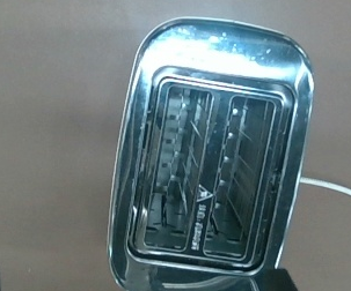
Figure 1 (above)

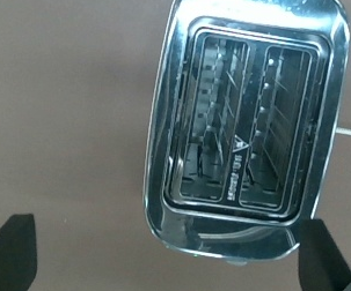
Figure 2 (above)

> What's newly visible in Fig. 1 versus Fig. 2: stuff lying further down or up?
up
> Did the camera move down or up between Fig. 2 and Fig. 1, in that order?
up
